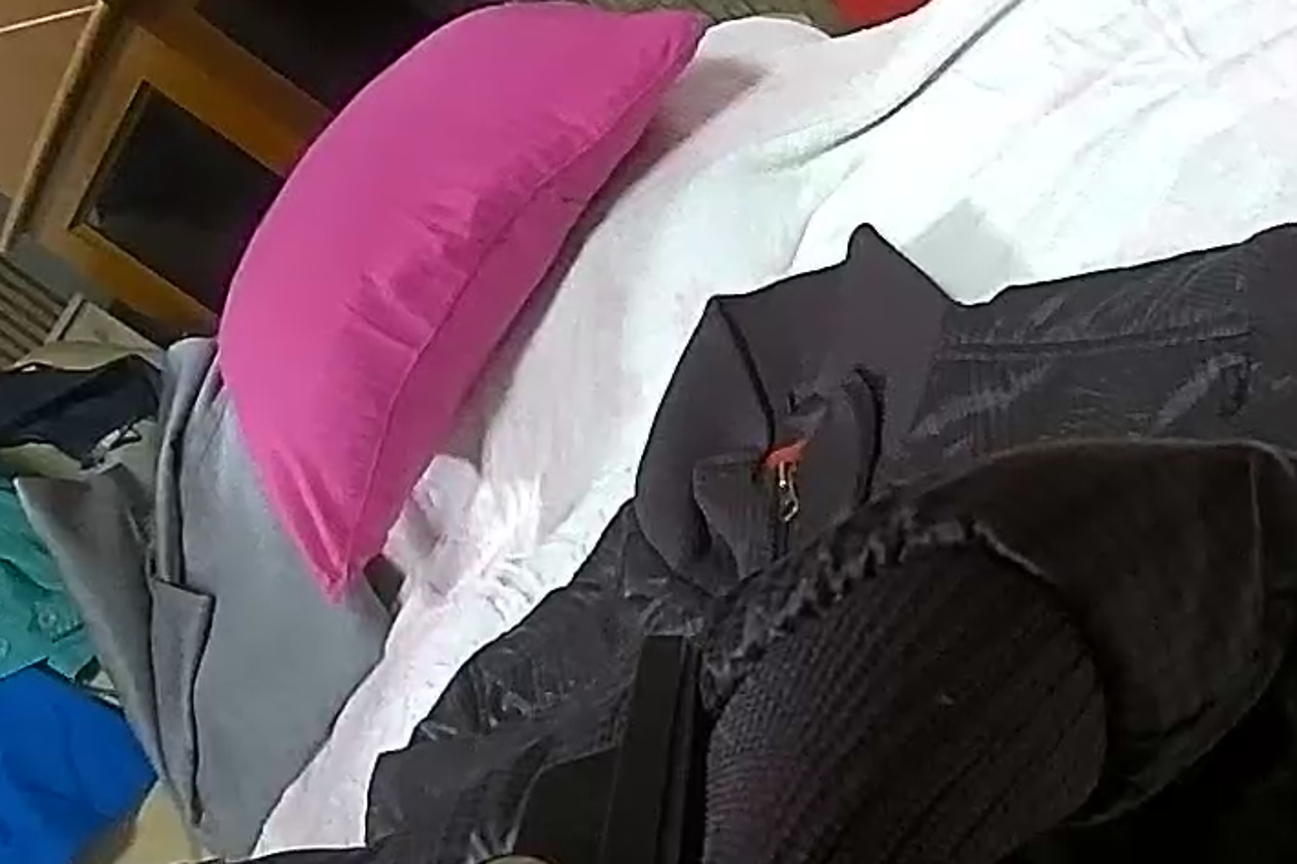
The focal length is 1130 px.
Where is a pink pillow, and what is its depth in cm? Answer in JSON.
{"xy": [441, 196], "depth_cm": 60.5}
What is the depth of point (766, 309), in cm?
51.9
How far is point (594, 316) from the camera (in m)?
0.656
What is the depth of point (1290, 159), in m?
0.351
